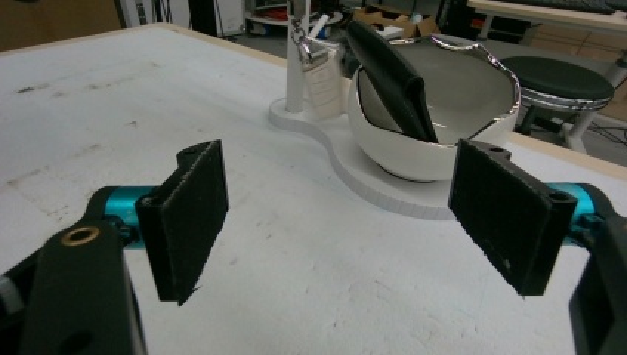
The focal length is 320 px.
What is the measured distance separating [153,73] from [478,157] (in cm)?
47.9

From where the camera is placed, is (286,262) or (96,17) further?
(96,17)

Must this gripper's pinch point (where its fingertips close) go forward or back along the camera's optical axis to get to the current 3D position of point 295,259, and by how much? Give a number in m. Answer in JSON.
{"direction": "forward", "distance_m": 0.114}

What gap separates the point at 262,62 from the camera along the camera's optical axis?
518 millimetres

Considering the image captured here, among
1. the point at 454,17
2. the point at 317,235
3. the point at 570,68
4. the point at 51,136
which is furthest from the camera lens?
the point at 454,17

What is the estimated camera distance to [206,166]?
0.310ft

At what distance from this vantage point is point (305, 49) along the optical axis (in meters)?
0.320

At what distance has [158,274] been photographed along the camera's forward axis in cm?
7.4

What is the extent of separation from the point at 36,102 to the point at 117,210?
0.413 meters

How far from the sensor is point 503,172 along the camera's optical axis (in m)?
0.084

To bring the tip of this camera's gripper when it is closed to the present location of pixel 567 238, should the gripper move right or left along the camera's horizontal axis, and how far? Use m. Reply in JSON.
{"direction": "right", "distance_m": 0.054}

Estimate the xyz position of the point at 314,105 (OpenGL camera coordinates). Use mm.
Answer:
(1, 77, -347)

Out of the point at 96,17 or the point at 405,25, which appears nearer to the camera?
the point at 96,17

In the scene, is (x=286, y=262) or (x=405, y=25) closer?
(x=286, y=262)

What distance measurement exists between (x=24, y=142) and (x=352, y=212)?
1.060 ft

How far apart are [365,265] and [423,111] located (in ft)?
0.367

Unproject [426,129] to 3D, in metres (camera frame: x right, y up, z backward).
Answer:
(0.078, 0.033, -0.220)

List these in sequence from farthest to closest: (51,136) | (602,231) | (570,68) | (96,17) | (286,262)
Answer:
(96,17) → (570,68) → (51,136) → (286,262) → (602,231)

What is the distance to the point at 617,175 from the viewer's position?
1.123ft

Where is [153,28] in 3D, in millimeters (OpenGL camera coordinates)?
(-310, 288, -619)

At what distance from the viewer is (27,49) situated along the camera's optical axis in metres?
0.495

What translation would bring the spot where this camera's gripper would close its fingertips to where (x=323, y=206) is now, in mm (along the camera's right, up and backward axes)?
(0, -18, -159)

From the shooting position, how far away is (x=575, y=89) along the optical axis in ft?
2.845

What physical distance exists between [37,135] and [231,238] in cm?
25.0

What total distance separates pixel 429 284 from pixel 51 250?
0.697 feet

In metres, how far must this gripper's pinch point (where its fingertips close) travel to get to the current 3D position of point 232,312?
0.125

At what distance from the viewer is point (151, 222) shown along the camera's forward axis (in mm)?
69
